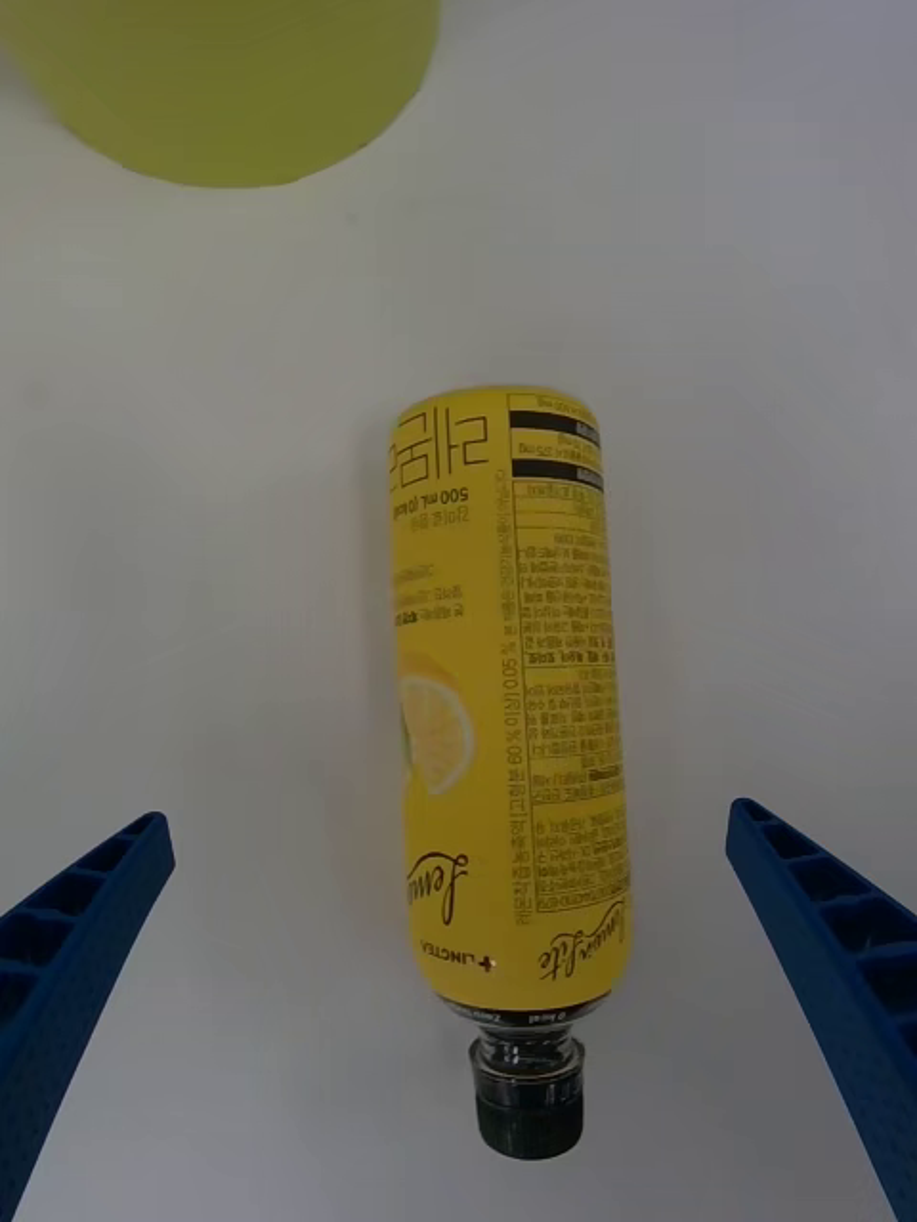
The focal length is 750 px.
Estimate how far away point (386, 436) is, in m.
0.260
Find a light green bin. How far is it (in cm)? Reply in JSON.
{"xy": [230, 86], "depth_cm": 22.3}
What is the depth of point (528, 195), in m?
0.276
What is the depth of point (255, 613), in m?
0.250
